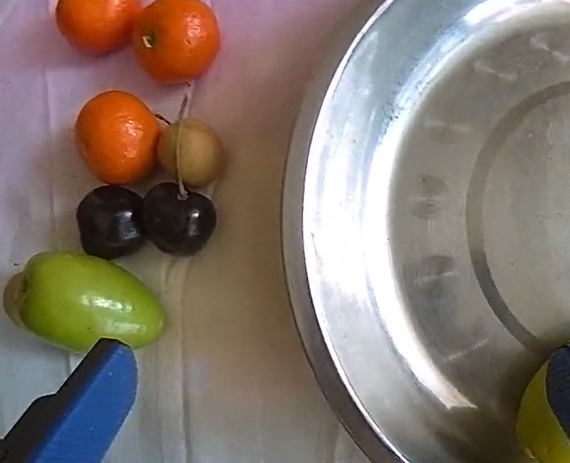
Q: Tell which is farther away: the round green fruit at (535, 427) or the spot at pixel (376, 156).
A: the spot at pixel (376, 156)
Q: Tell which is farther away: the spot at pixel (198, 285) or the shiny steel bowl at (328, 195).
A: the spot at pixel (198, 285)
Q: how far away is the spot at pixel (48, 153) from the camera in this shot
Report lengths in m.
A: 0.207 m
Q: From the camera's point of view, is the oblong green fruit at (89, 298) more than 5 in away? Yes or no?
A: yes
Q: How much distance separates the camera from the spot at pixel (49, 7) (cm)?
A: 22.1 cm
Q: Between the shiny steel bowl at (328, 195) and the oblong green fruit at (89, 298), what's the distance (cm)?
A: 9.0 cm
